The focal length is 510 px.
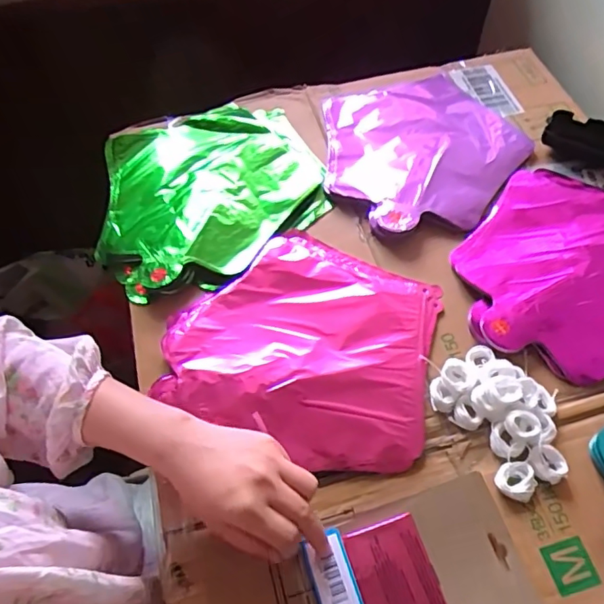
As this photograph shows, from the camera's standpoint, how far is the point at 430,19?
0.927m

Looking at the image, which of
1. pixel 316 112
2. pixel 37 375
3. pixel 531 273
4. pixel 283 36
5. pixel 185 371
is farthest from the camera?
pixel 283 36

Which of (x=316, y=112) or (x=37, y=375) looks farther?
(x=316, y=112)

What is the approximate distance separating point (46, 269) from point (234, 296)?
0.964m

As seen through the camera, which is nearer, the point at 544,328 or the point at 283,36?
the point at 544,328

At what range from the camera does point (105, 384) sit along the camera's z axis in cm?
41.0

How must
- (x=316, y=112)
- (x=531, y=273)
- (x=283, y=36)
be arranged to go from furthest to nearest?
1. (x=283, y=36)
2. (x=316, y=112)
3. (x=531, y=273)

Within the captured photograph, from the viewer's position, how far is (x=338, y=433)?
0.425 m

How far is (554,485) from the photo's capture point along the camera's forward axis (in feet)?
1.339

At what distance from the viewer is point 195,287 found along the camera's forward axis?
0.519 m

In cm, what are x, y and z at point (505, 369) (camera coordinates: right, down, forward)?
(17.6, 5.8, 44.4)

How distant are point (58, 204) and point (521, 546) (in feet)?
3.658

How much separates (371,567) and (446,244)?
1.038 feet

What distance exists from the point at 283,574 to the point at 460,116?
0.550 meters

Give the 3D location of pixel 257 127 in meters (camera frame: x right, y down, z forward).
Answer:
(-0.054, -0.214, 0.629)

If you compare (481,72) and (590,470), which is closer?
(590,470)

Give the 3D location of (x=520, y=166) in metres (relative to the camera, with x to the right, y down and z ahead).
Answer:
(0.253, -0.156, 0.595)

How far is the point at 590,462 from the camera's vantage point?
0.421 meters

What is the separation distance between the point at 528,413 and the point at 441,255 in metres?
0.180

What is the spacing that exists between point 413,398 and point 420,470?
0.059 metres

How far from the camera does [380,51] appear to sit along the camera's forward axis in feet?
3.148

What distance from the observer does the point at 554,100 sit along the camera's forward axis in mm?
661

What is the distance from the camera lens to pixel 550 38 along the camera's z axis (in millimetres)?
1033
